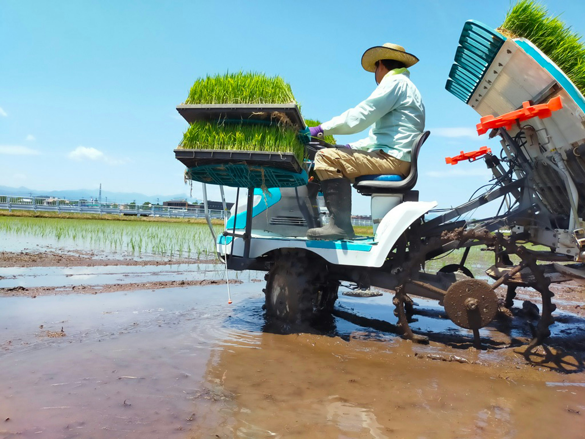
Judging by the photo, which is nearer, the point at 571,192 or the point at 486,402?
the point at 486,402

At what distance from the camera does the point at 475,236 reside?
3.77 meters

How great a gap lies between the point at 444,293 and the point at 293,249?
1442 millimetres

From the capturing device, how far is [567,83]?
3078 millimetres

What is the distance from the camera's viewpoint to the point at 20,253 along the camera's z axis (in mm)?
9523

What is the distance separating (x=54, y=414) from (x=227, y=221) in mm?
2781

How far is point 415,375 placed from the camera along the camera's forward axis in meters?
3.27

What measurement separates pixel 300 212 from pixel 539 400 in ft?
9.36

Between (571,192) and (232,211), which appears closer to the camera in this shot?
(571,192)

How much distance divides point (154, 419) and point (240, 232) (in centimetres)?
256

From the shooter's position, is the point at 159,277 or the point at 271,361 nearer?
the point at 271,361

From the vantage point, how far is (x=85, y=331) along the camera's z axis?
401 cm

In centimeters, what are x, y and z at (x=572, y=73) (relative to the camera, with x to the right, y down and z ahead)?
(219, -114, 340)

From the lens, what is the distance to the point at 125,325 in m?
4.31

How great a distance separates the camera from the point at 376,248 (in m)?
3.77

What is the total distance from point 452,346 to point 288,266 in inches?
66.5

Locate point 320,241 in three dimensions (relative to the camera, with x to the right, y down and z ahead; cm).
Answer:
(26, 21, 399)

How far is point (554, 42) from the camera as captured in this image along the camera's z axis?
346cm

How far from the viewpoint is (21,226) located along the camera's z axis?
673 inches

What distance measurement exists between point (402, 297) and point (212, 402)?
2027mm

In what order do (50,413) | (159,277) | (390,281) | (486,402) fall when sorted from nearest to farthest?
(50,413) < (486,402) < (390,281) < (159,277)

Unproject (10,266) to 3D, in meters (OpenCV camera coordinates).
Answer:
(-5.08, 0.85, 7.86)

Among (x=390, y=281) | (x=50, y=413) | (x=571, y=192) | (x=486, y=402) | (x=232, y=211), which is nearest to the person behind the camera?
(x=50, y=413)
